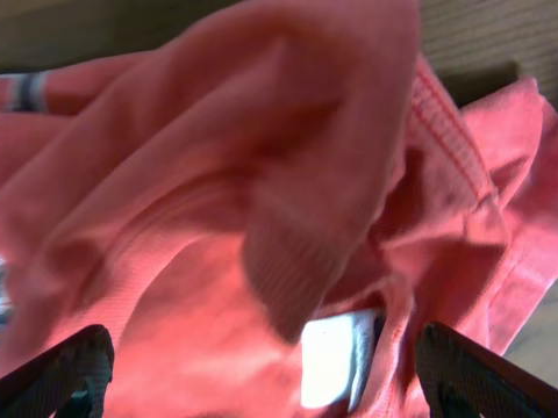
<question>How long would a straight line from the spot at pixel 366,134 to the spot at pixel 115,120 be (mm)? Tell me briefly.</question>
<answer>The distance from the spot at pixel 366,134 to the spot at pixel 115,120 is 77 mm.</answer>
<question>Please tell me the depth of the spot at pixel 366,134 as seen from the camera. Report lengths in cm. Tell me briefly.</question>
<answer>Measured from the camera, the spot at pixel 366,134 is 10.2 cm away.</answer>
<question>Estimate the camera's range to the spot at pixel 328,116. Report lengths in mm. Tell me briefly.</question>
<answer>Measured from the camera, the spot at pixel 328,116 is 106 mm away.</answer>
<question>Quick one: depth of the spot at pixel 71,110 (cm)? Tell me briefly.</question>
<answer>The z-distance from the camera to the spot at pixel 71,110 is 12.3 cm.</answer>
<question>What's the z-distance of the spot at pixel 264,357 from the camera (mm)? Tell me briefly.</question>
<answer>Looking through the camera, the spot at pixel 264,357 is about 143 mm away.</answer>
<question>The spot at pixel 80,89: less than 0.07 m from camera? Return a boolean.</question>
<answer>false</answer>
